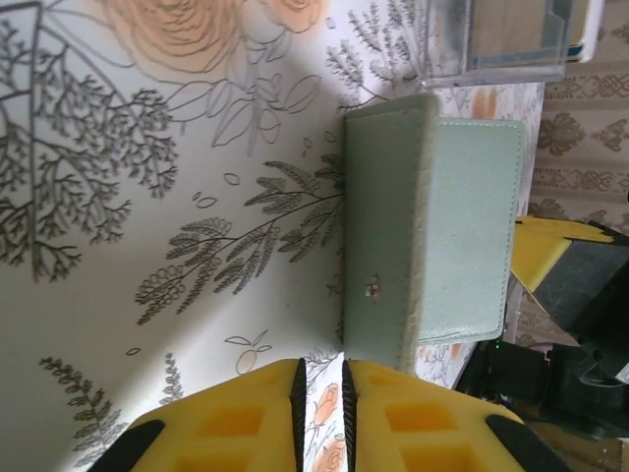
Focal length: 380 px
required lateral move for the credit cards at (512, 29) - Right
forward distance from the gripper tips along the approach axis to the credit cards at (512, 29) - 139 millimetres
